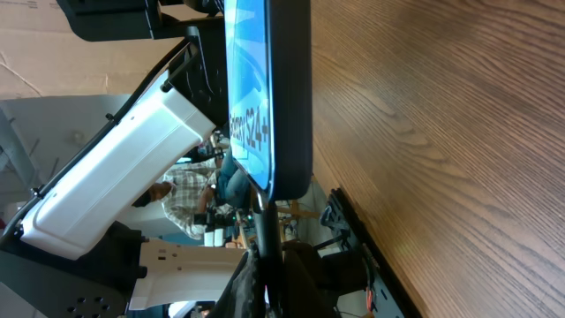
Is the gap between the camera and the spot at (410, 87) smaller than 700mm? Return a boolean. true
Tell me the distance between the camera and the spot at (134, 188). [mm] roughly 245mm
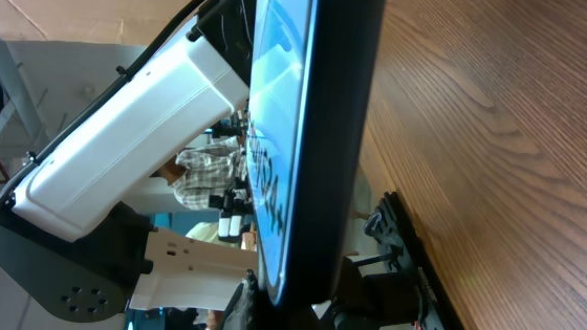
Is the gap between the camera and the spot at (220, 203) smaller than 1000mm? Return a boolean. false
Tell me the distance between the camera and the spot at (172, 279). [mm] roughly 283mm
